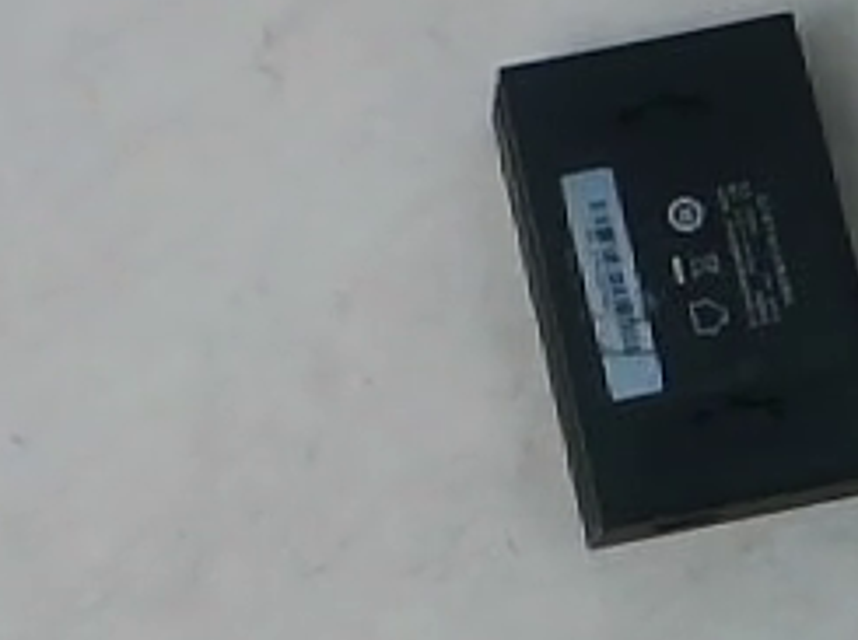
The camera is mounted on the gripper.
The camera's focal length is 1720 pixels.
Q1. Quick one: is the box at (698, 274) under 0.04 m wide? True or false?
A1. False.

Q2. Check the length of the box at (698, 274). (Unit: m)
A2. ~0.084 m.

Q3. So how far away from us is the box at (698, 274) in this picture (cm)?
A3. ~28.9 cm.

